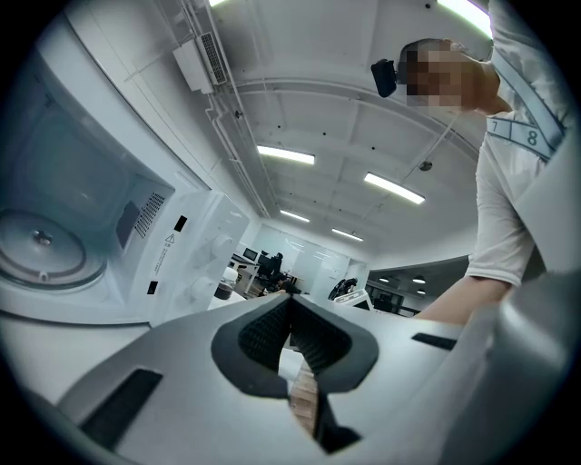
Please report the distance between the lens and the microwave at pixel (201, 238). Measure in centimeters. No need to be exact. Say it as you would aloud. eighteen centimetres
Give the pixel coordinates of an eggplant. no eggplant in this image
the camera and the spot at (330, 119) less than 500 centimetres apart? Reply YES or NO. YES
